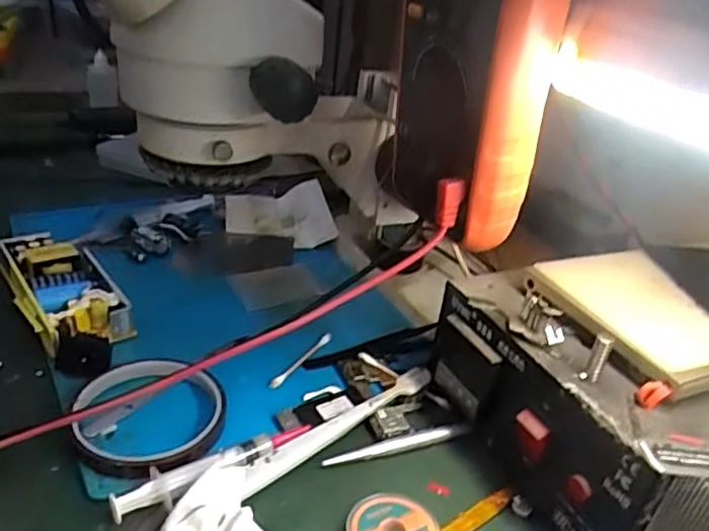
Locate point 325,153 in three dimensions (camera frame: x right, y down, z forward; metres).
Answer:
(-0.019, -0.074, 0.412)

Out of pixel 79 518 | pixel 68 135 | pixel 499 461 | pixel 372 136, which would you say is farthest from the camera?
pixel 68 135

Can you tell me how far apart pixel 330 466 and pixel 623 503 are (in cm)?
15.2

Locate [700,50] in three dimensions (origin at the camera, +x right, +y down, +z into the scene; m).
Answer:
(0.309, -0.192, 0.556)

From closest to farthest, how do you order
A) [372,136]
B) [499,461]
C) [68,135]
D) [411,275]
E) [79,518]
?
[79,518]
[499,461]
[372,136]
[411,275]
[68,135]

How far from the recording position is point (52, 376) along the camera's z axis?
383mm

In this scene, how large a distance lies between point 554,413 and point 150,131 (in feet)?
0.944

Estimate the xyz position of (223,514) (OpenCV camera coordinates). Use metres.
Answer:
(-0.063, 0.120, 0.301)

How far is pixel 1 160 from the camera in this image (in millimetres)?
663

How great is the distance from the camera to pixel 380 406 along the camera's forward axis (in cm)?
38.8

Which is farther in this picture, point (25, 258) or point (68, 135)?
point (68, 135)

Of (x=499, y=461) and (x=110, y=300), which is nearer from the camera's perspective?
(x=499, y=461)

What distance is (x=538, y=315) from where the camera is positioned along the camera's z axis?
32.8 cm

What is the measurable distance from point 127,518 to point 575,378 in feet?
0.763

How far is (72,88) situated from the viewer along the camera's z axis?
0.808 metres

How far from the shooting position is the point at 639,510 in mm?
275

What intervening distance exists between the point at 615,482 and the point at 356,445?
5.64 inches

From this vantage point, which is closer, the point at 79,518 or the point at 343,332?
the point at 79,518

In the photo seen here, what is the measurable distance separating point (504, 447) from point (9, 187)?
597 mm

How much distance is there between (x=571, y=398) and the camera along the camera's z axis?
0.980ft

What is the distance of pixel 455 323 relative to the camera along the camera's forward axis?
0.369 m

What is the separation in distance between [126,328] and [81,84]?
0.521m

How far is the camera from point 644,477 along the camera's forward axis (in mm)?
270
